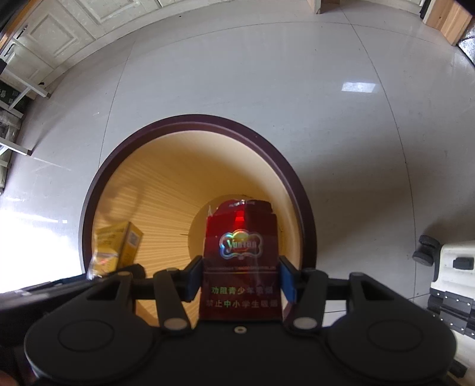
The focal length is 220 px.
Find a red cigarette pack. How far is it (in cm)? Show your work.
Pixel: (240, 261)
Edges: (202, 260), (278, 260)
Span in the image = 278 − 202 = 76 px
Physical span ≈ 4.3 cm
Distance = focal length × physical span / span in the image = 220 × 4.3 / 76 = 12.4 cm
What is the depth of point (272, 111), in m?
0.443
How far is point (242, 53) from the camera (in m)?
0.485
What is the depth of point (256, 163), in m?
0.206
